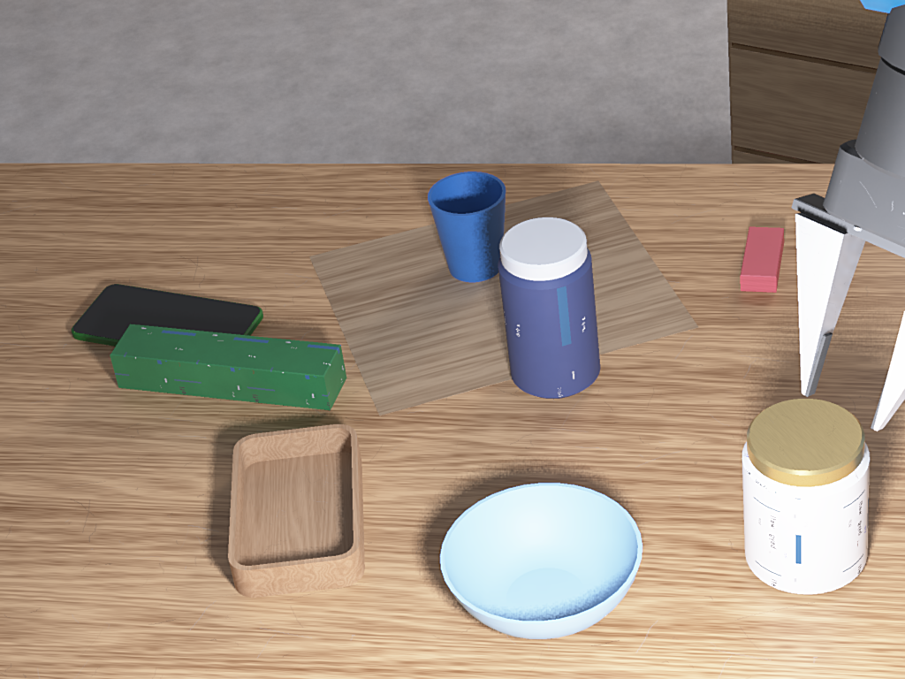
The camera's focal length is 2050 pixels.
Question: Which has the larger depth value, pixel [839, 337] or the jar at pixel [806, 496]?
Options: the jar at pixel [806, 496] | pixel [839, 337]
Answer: pixel [839, 337]

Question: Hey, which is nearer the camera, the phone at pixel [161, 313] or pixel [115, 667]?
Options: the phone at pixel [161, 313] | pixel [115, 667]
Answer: pixel [115, 667]

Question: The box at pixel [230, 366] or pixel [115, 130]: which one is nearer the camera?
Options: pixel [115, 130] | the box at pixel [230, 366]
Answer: the box at pixel [230, 366]

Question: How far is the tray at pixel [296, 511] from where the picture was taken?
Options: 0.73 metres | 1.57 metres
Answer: 1.57 metres

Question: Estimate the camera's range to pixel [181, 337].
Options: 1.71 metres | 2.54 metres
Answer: 1.71 metres

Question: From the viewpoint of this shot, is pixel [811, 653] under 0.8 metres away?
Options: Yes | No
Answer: No

